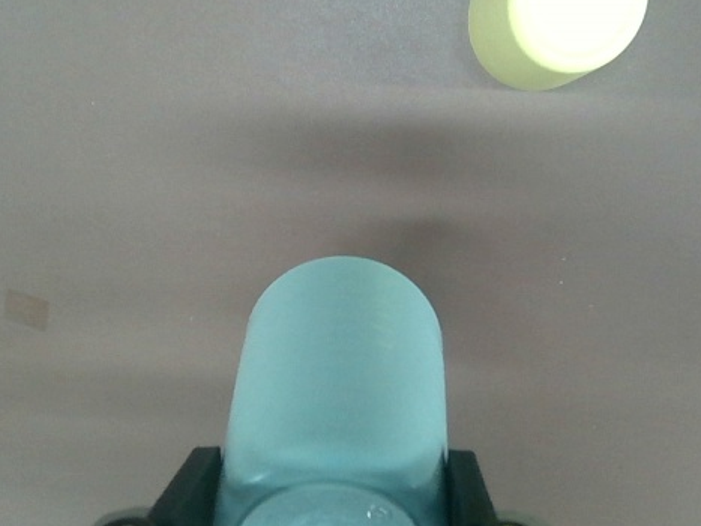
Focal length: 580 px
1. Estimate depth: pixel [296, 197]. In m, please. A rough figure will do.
Estimated at 0.35 metres.
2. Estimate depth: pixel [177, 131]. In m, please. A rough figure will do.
Estimated at 0.35 metres.
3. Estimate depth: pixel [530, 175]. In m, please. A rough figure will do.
Estimated at 0.33 metres.
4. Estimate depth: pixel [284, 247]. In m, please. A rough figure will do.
Estimated at 0.37 metres.
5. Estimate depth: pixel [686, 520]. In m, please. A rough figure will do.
Estimated at 0.39 metres.
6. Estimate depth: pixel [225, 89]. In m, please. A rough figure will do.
Estimated at 0.34 metres.
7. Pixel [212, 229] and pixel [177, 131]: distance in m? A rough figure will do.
0.06 metres or so.
